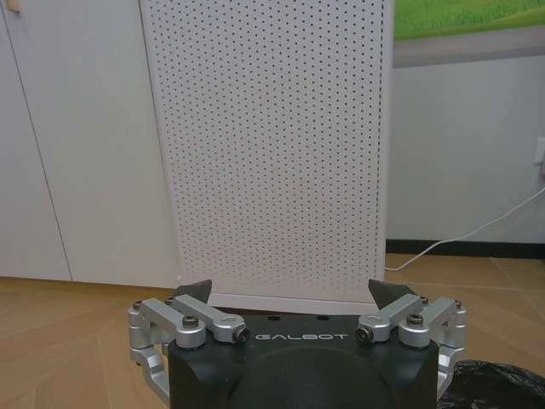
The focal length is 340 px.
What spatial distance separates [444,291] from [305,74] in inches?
30.03

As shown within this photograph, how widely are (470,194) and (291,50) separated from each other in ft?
2.866

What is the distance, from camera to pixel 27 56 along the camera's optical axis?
0.861 meters

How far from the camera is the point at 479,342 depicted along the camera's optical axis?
0.805m

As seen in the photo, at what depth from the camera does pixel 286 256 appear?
32.38 inches

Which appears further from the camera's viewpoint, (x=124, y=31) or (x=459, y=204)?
(x=459, y=204)

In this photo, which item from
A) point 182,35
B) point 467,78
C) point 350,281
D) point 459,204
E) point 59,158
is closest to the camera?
point 182,35

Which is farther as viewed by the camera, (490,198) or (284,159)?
(490,198)

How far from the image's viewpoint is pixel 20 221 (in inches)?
40.55

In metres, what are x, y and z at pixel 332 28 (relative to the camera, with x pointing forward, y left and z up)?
(0.659, -0.114, 0.358)

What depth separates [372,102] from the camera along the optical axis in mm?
684

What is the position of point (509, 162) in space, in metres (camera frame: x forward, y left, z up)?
(1.124, -0.796, 0.158)

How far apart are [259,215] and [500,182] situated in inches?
35.22

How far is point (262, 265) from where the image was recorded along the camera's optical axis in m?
0.844

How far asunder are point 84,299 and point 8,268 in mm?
283

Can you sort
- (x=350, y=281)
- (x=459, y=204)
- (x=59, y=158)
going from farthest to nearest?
(x=459, y=204) > (x=59, y=158) > (x=350, y=281)

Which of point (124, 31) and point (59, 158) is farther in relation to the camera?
point (59, 158)

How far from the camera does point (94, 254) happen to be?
1005mm

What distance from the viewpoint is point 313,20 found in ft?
2.170

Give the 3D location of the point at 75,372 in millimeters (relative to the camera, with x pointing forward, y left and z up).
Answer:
(777, 470, -386)

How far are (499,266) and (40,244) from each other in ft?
5.011

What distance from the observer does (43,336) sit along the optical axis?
91.5 centimetres

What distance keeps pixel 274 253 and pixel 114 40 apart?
25.44 inches
